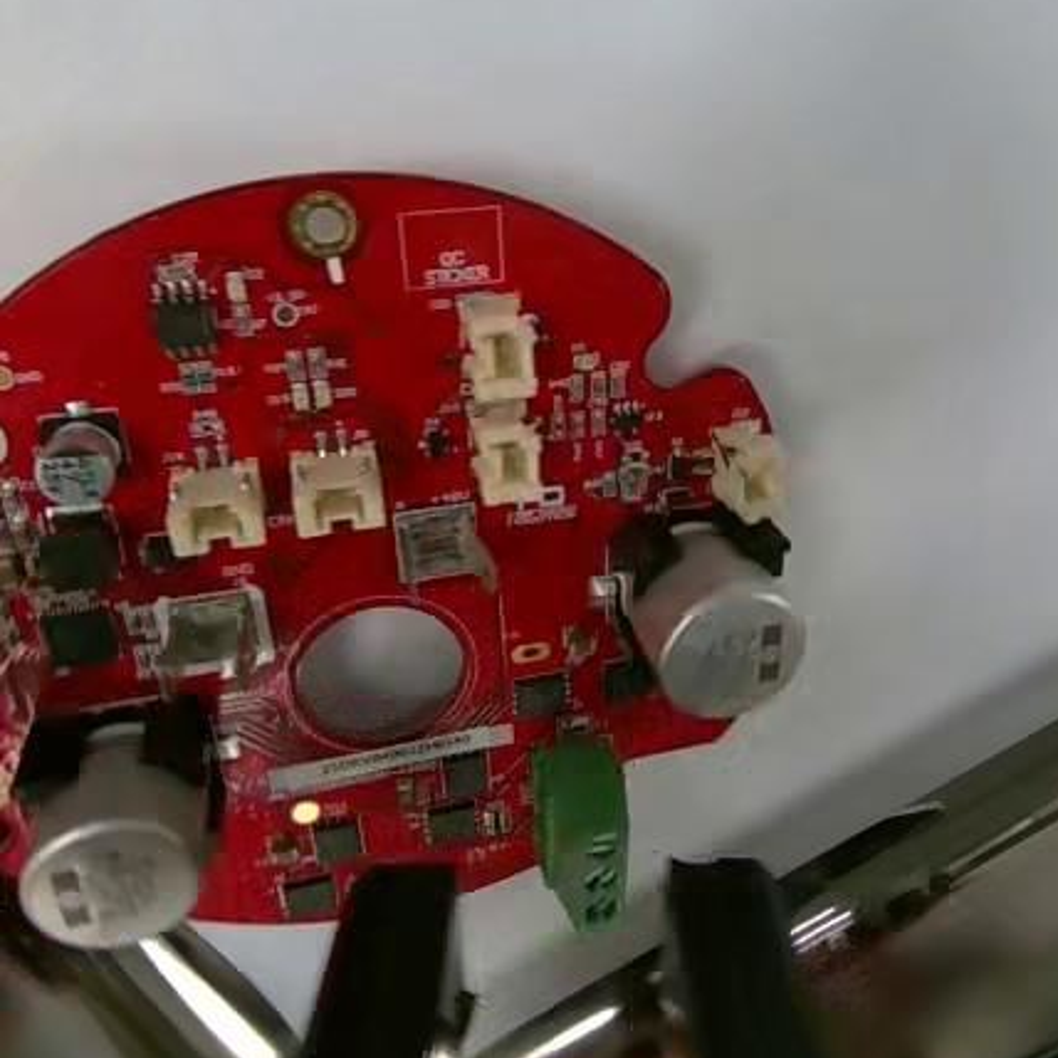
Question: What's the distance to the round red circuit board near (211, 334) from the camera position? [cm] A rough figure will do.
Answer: 9 cm.

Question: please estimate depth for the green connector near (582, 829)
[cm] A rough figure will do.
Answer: 11 cm.

